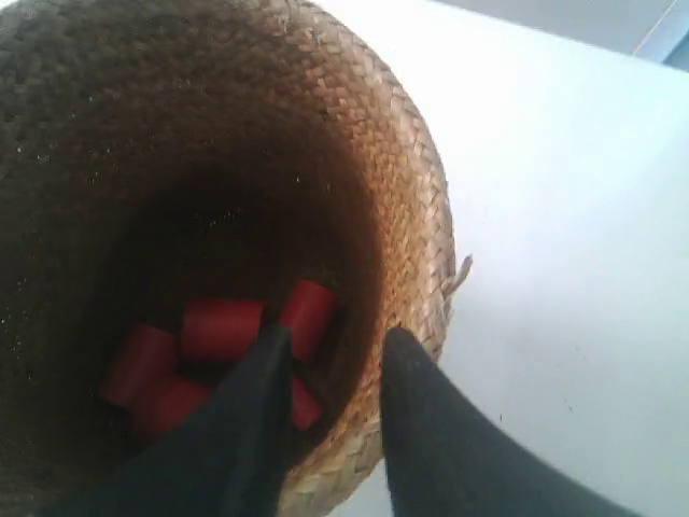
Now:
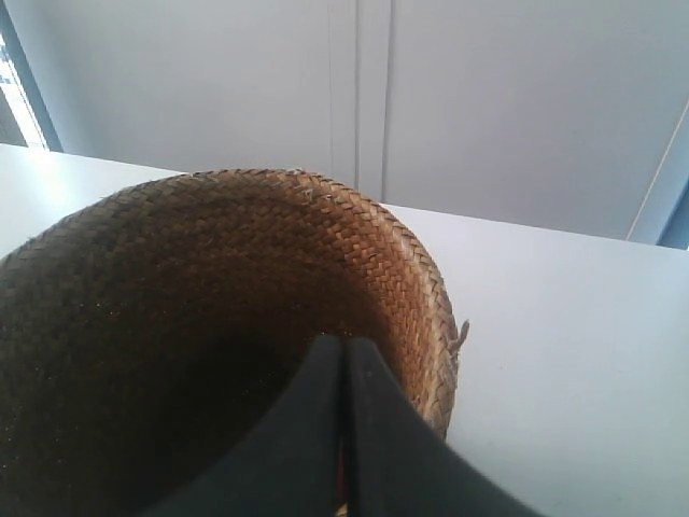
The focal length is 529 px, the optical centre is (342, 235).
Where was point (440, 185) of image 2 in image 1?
out of view
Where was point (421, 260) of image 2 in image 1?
[423, 153]
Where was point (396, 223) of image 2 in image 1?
[397, 89]
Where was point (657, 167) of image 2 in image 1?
out of view
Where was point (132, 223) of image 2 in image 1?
[45, 46]
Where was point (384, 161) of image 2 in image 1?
out of view
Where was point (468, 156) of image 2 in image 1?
out of view
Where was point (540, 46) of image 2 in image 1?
out of view
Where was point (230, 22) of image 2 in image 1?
out of view
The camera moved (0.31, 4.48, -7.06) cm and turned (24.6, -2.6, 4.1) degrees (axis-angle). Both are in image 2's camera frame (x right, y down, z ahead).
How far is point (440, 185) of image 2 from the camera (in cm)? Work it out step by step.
Same point in image 1: out of view, so can't triangulate
Depth ≈ 115.4 cm
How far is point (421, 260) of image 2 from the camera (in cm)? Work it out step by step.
Same point in image 1: (423, 153)
Lens distortion: small
Without the rotation = (423, 153) rotated by (-24.6, 2.6, -4.1) degrees = (453, 378)
Disparity in y = 378 − 260 = 118 px
Pixels from centre = 378 − 235 = 143 px
Depth = (focal length × move down − pixels from centre × move ahead) / disparity = (529 × 4.48 − 143 × (-7.06)) / 118 = (2369.92 − (-1009.58)) / 118 = 3379.5 / 118 = 28.6 cm
